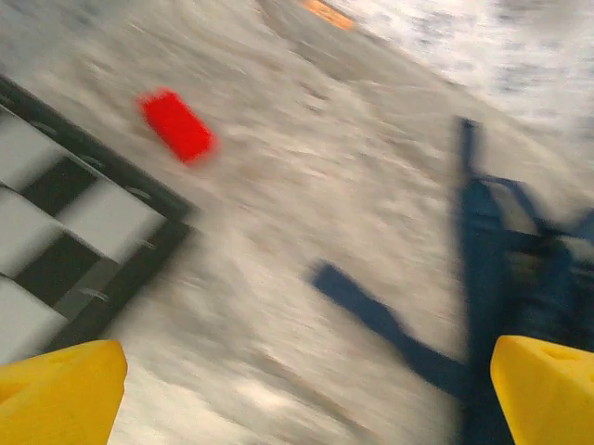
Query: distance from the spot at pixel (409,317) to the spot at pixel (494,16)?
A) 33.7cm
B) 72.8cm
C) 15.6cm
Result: A) 33.7cm
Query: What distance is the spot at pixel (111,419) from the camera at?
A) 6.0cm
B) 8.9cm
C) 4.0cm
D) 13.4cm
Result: B) 8.9cm
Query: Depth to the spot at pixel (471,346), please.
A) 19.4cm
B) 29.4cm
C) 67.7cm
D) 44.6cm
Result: B) 29.4cm
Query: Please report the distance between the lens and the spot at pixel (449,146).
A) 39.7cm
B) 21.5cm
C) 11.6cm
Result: A) 39.7cm
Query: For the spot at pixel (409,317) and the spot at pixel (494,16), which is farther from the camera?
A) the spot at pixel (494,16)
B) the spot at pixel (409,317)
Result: A) the spot at pixel (494,16)
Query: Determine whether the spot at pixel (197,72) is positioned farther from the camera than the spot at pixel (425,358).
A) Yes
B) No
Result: A) Yes
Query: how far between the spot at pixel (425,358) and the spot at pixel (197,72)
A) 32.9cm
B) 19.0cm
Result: A) 32.9cm
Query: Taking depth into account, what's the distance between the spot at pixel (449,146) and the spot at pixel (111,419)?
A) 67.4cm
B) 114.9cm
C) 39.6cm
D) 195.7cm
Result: C) 39.6cm
